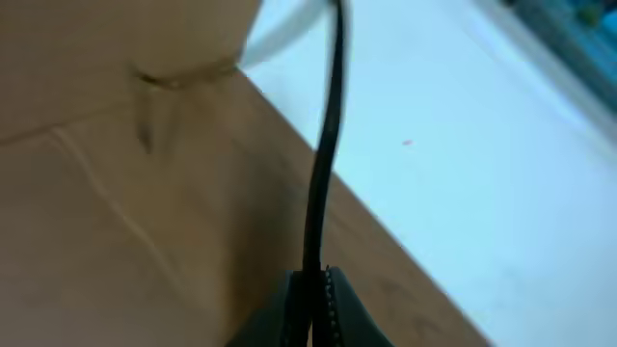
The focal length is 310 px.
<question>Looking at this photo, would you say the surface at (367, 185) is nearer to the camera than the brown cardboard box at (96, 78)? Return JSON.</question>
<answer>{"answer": false}</answer>
